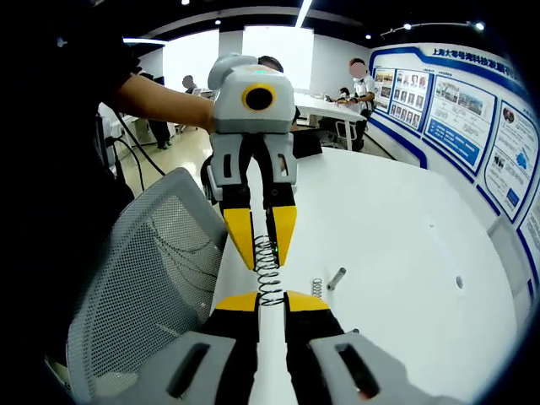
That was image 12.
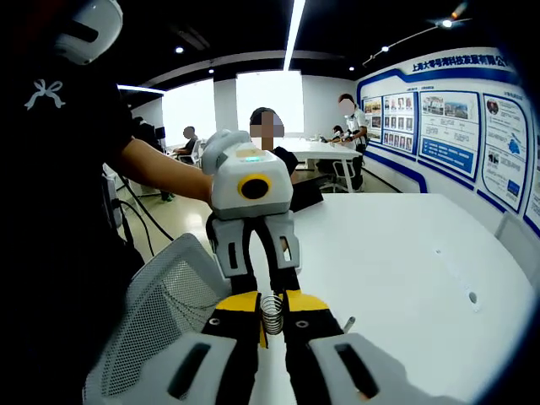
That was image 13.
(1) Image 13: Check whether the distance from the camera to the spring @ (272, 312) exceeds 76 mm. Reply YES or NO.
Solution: YES.
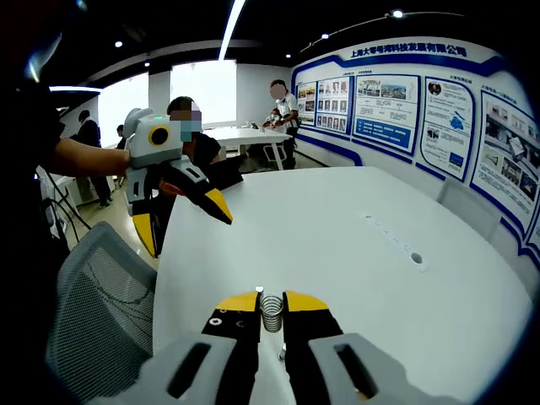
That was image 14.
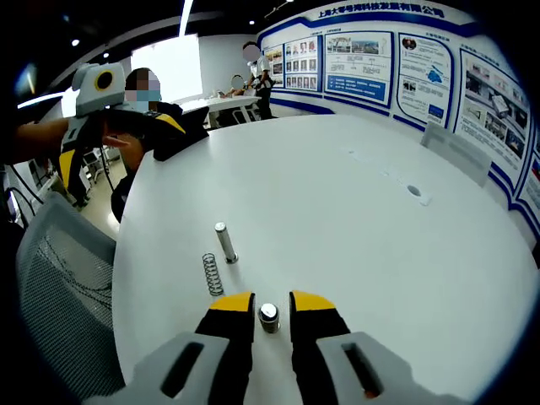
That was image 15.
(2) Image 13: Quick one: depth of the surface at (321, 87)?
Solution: Roughly 3692 mm from the viewpoint.
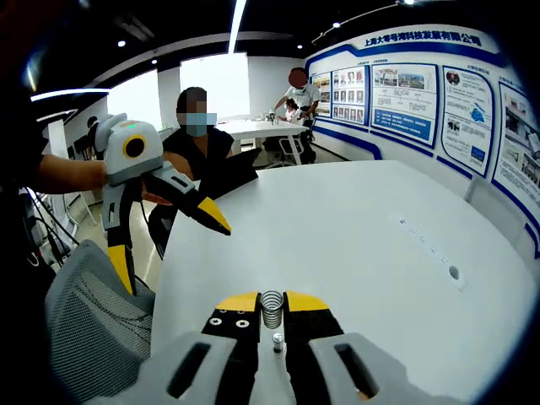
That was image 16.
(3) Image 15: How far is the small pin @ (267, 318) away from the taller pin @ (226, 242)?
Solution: They're about 97 mm apart.
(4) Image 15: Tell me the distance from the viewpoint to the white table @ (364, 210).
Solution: That's 269 mm.
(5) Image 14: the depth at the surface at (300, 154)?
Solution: Close to 4305 mm.
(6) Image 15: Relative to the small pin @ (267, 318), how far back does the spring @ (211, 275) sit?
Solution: Roughly 81 mm.
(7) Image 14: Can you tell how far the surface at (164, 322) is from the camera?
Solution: Maybe 211 mm.
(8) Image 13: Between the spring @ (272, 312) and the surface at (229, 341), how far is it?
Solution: 57 mm or so.
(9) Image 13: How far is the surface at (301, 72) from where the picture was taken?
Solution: Looks like 3547 mm.
